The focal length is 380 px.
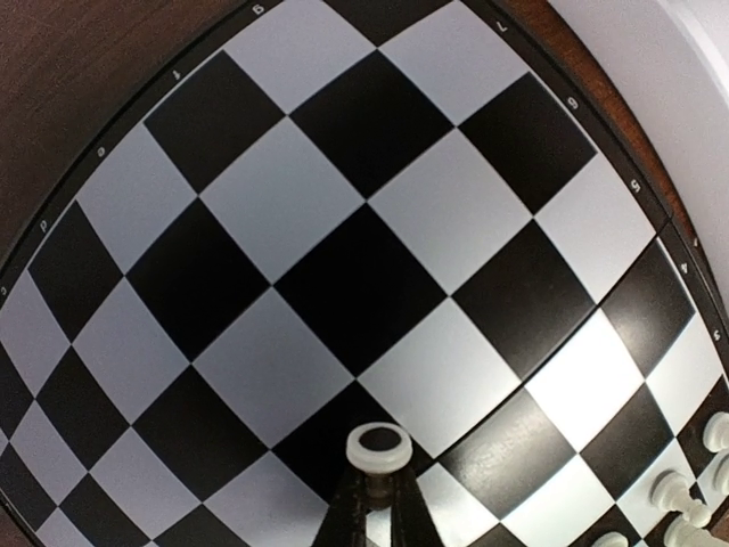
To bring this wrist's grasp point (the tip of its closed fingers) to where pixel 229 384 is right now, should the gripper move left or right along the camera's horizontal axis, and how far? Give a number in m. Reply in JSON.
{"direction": "left", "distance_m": 0.039}

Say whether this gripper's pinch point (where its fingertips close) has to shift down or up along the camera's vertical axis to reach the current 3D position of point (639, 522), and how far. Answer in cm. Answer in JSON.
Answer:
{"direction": "down", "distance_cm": 3.5}

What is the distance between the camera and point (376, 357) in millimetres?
95

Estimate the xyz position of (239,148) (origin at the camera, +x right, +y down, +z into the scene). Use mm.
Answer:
(-35, -36, 92)

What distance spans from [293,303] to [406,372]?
3.3cm

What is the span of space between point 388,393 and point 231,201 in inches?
2.52

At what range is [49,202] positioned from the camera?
0.092 m

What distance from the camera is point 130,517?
95mm

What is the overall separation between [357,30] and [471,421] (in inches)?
4.44

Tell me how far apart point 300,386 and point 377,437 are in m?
0.023

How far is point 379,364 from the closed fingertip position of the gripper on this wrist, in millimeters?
33

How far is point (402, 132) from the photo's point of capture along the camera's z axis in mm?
94

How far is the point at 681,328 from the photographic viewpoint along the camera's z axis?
9.8 centimetres

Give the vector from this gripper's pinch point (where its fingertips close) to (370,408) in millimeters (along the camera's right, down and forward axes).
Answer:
(-2, -21, 2)

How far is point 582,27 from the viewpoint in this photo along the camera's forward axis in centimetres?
10.4

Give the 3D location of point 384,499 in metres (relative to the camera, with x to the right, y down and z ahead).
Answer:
(0.003, 0.055, 0.088)

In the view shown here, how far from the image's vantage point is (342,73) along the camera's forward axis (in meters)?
0.093

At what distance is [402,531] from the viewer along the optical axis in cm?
6.3

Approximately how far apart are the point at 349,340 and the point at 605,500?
0.103m

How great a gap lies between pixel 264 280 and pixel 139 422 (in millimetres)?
59

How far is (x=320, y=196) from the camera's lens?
9.3 centimetres

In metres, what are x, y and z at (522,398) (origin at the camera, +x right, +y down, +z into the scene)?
(0.040, 0.031, 0.097)
